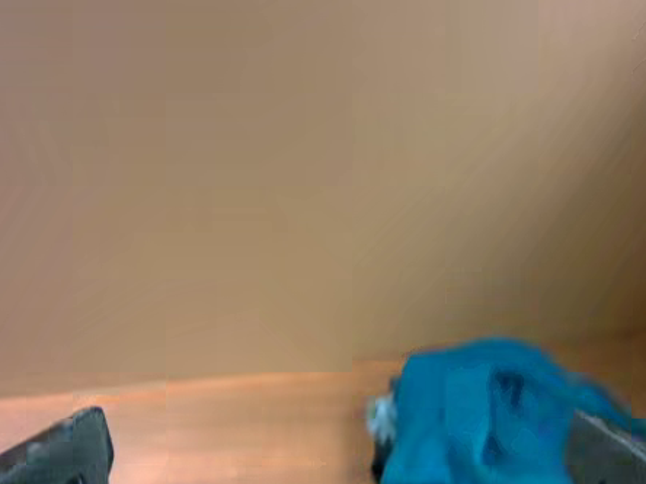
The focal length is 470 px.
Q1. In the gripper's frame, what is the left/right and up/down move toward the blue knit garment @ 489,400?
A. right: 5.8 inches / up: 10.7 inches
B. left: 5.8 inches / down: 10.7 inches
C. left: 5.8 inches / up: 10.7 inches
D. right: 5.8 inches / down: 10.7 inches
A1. D.

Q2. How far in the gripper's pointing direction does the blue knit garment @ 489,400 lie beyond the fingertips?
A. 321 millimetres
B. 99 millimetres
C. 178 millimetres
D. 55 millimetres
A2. A.

